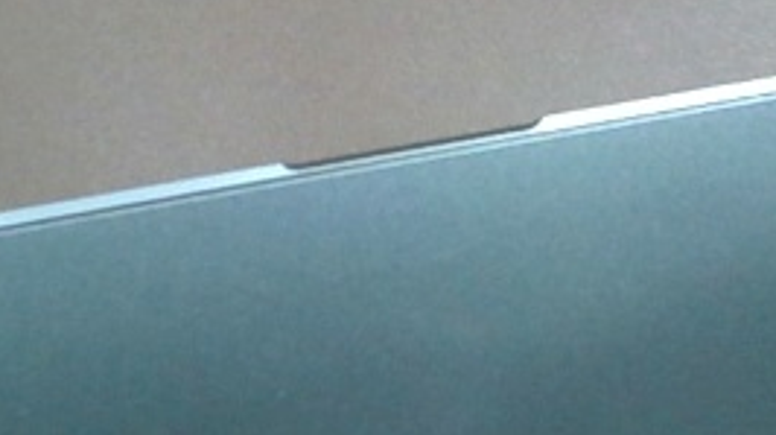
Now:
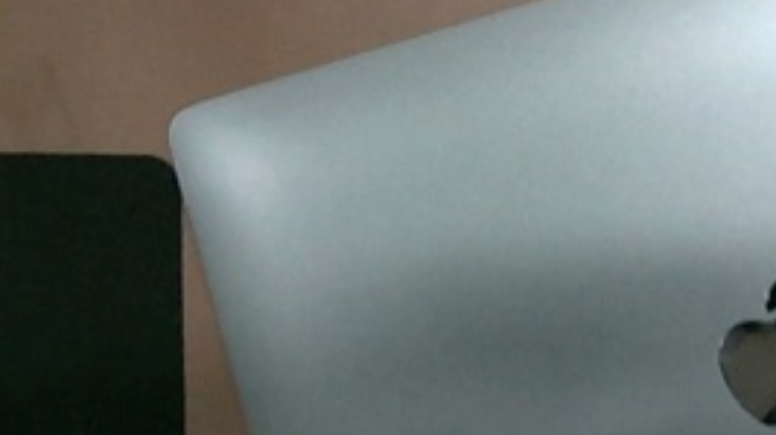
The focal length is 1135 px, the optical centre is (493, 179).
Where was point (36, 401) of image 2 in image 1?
out of view
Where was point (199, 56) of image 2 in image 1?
out of view
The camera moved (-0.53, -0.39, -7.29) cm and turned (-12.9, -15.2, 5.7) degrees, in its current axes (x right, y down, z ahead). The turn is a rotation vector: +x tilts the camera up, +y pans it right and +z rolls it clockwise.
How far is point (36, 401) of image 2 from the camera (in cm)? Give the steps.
Match in image 1: out of view, so can't triangulate
Depth ≈ 35.3 cm
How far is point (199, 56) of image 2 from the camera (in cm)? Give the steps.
Match in image 1: out of view, so can't triangulate
Depth ≈ 33.3 cm
